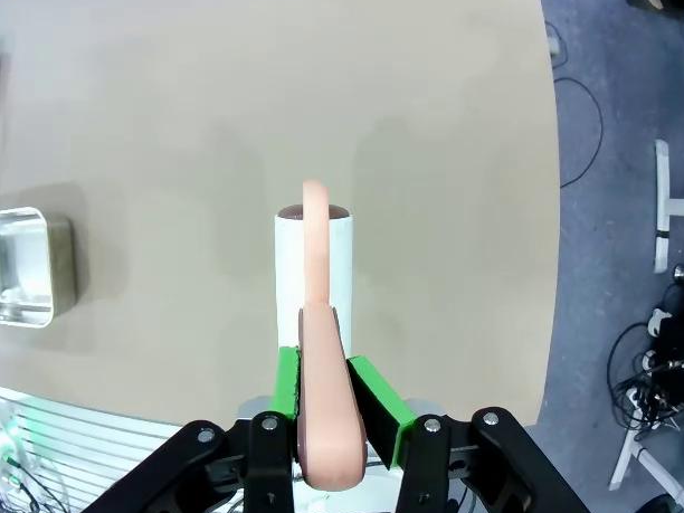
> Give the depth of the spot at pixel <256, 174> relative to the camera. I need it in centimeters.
37.4 cm from the camera.
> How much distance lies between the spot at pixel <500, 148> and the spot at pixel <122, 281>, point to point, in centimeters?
Straight line: 40.8 cm.
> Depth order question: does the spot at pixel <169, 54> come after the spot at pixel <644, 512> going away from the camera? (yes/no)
No.
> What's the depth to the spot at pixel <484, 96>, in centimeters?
About 35.5 cm.
